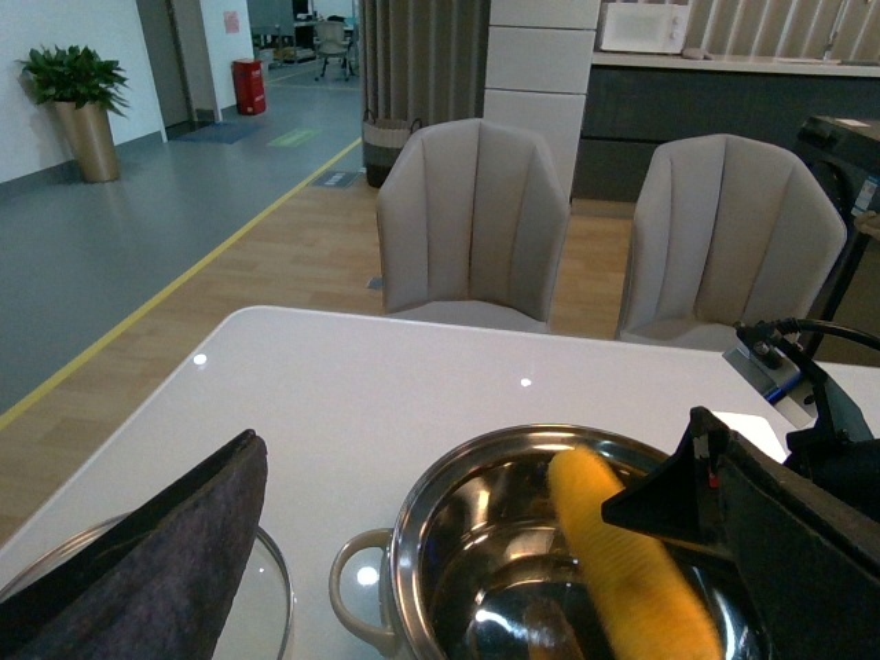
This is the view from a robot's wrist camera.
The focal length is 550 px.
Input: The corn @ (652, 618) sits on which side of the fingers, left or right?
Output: right
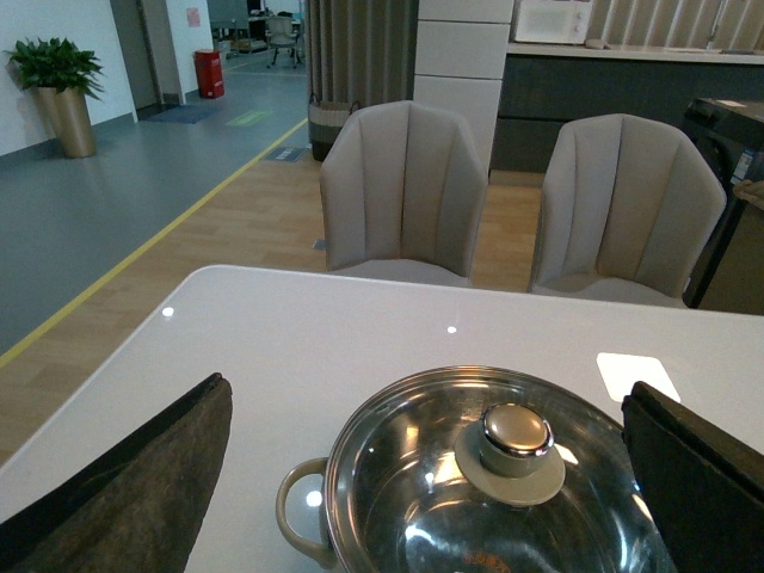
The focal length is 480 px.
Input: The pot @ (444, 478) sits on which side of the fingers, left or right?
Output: right
